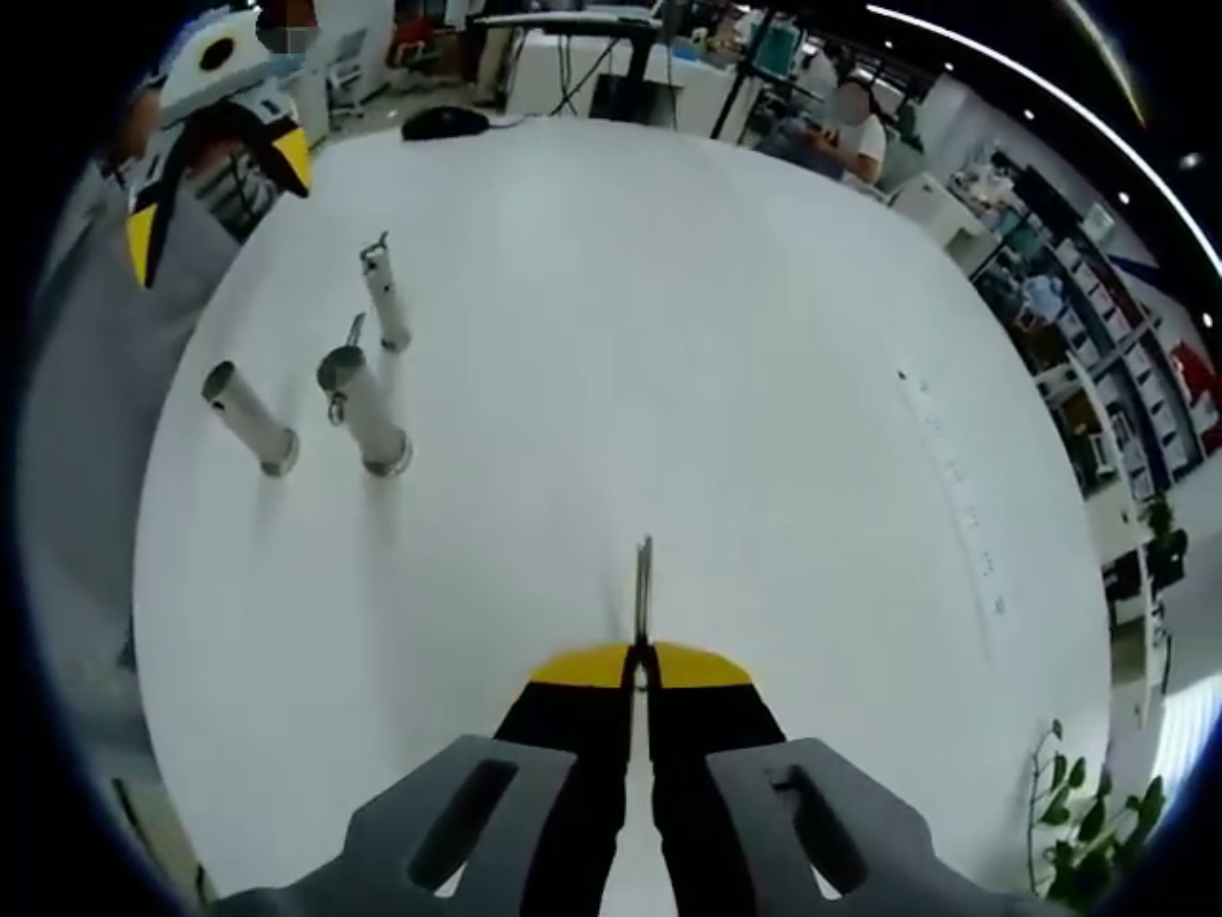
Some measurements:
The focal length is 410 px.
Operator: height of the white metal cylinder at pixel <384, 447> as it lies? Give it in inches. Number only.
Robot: 2.6
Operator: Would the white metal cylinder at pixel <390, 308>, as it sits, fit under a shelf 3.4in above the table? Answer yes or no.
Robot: yes
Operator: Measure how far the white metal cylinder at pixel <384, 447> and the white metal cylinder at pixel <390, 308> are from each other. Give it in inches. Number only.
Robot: 2.9
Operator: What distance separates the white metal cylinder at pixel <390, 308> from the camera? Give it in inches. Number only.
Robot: 6.3
